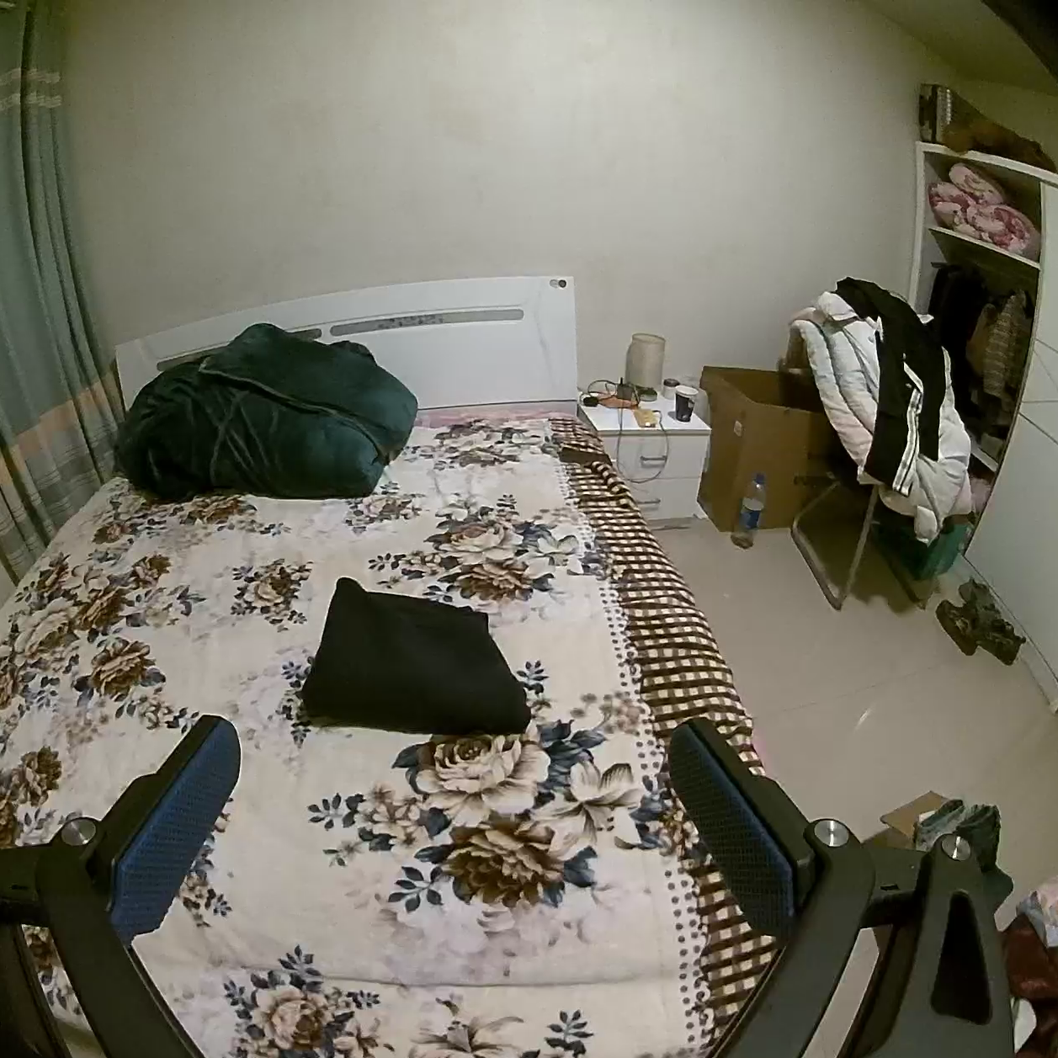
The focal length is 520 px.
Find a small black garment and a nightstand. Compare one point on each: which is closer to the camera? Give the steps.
Small black garment: pixel (397, 662), depth: about 79.7 cm
Nightstand: pixel (659, 461), depth: about 176.1 cm
Comparison: 79.7 < 176.1
Closer: small black garment
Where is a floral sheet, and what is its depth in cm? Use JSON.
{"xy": [393, 910], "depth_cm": 56.4}
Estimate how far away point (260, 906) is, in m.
0.563
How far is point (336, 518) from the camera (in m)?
1.287
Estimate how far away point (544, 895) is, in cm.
56.5
